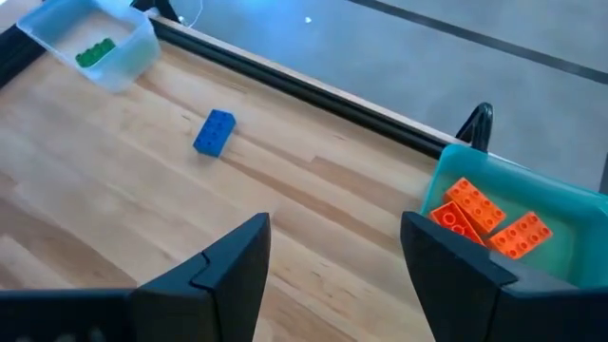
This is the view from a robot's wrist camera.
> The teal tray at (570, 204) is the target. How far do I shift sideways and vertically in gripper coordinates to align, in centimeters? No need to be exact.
right 28 centimetres; down 10 centimetres
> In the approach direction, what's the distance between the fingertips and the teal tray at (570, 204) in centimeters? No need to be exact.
around 21 centimetres
